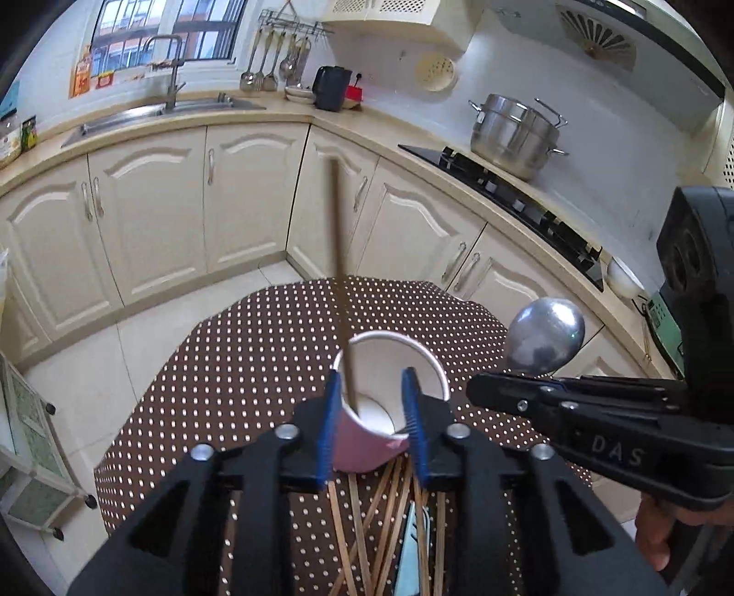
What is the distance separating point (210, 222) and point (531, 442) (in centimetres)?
128.7

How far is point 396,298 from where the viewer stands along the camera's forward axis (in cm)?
46.8

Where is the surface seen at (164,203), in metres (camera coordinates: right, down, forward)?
(-0.766, -0.394, 0.816)

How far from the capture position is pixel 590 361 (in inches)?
24.65

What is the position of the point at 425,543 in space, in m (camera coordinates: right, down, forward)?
(0.060, 0.240, 0.209)

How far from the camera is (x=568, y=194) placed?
3.102 ft

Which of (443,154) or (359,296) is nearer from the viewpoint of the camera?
(359,296)

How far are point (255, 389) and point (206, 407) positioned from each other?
0.204 ft

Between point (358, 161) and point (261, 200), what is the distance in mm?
493

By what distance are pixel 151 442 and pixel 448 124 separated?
158.1cm

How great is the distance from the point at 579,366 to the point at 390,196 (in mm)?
835

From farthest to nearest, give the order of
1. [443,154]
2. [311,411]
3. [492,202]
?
[443,154] → [492,202] → [311,411]

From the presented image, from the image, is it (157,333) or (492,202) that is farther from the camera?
(157,333)

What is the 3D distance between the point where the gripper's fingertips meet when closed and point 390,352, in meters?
0.116

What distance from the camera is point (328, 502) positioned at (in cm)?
22.8

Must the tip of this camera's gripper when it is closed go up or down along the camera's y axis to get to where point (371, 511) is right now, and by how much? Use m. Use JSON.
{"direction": "down", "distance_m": 0.168}

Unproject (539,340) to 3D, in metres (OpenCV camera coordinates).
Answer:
(0.118, 0.023, 0.169)

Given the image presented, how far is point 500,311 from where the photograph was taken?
2.628 feet

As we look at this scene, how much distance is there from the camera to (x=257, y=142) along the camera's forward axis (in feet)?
3.053

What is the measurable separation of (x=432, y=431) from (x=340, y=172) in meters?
1.099

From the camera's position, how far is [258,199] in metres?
1.141

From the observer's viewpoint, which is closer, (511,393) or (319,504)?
(511,393)

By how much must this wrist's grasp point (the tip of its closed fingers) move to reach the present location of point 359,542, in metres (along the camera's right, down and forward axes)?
(-0.007, 0.188, 0.070)

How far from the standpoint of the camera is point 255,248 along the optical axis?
1.345 metres

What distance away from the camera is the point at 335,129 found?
0.955 m

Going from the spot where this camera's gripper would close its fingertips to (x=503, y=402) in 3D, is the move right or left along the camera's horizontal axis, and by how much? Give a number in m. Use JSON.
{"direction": "right", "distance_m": 0.075}

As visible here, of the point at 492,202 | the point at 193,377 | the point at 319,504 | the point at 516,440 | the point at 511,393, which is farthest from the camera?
the point at 492,202
